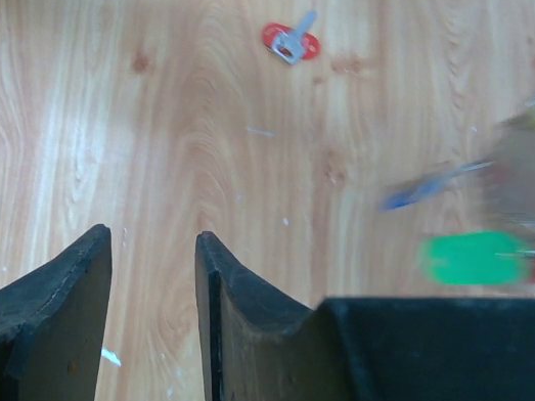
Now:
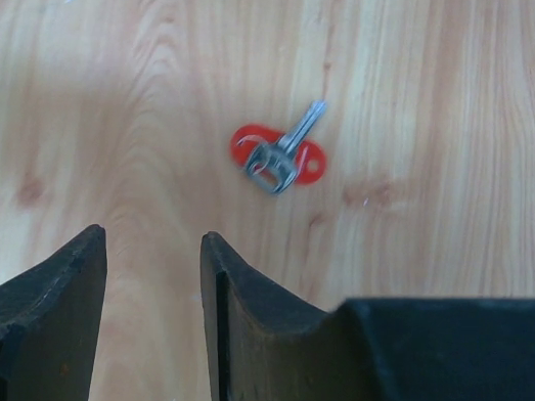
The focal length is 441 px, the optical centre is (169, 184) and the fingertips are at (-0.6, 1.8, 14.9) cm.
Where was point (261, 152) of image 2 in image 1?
[281, 40]
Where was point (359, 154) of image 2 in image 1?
[338, 43]
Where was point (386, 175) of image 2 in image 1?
[356, 55]
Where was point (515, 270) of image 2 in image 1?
[440, 111]
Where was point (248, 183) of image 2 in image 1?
[274, 58]
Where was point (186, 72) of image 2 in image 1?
out of view
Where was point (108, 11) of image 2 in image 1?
out of view
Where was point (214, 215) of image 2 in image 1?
[255, 77]
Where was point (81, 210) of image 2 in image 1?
[173, 74]
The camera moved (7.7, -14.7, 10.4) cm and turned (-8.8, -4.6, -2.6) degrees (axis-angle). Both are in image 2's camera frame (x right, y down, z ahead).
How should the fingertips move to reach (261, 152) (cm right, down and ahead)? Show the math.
Same point in image 1: (281, 40)
Lens distortion: small
Corrected for the turn = (281, 40) rotated by (8.8, 4.6, 2.6) degrees = (337, -38)
Parallax in y = -38 - 152 = -190 px
Pixels from centre = -38 - 184 = -222 px
Depth = (focal length * move down - pixels from centre * move ahead) / parallax = (441 * (-14.7) - (-222) * 10.4) / (-190) = (-6482.7 - (-2308.8)) / (-190) = -4173.9 / (-190) = 22.0 cm
Right of the camera = (x - centre x) * depth / focal length = (261 - 169) * 22.0 / 441 = 4.6 cm
Down from the camera = (y - centre y) * depth / focal length = (152 - 184) * 22.0 / 441 = -1.6 cm
Offset = (right, down, depth) - fingertips = (4.6, -1.6, 22.0) - (-0.6, 1.8, 14.9) = (5.2, -3.4, 7.1) cm
Between the fingers? no
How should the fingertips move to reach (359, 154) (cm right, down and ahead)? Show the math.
Same point in image 1: (338, 43)
Lens distortion: small
Corrected for the turn = (338, 43) rotated by (8.8, 4.6, 2.6) degrees = (401, -33)
Parallax in y = -33 - 154 = -187 px
Pixels from centre = -33 - 184 = -217 px
Depth = (focal length * move down - pixels from centre * move ahead) / parallax = (441 * (-14.7) - (-217) * 10.4) / (-187) = (-6482.7 - (-2256.8)) / (-187) = -4225.9 / (-187) = 22.6 cm
Right of the camera = (x - centre x) * depth / focal length = (359 - 169) * 22.6 / 441 = 9.7 cm
Down from the camera = (y - centre y) * depth / focal length = (154 - 184) * 22.6 / 441 = -1.5 cm
Offset = (right, down, depth) - fingertips = (9.7, -1.5, 22.6) - (-0.6, 1.8, 14.9) = (10.3, -3.3, 7.7) cm
Between the fingers? no
